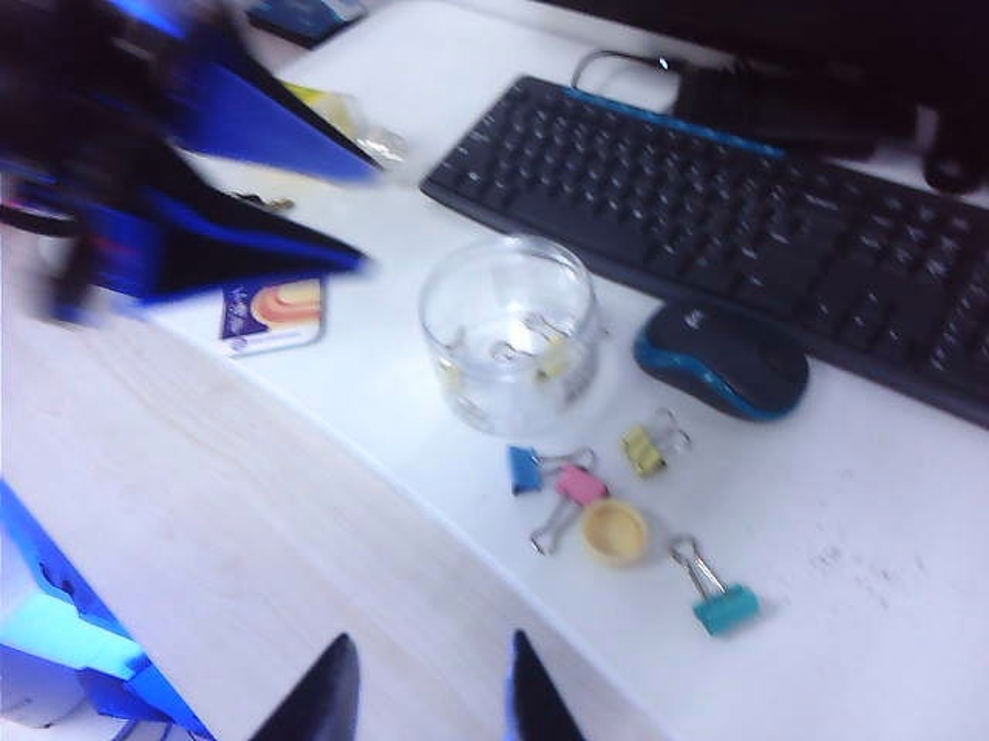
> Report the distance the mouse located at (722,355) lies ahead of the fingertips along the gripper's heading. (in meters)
Estimated 0.270 meters.
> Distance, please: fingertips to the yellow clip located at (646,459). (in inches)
I estimate 11.6 inches.
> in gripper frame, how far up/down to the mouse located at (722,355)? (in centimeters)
Move 11.3 centimeters down.
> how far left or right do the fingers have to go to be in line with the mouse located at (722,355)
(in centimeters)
From here, 12.2 centimeters right.
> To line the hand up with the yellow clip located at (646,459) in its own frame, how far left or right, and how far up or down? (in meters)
You'd move 0.081 meters right and 0.157 meters down.
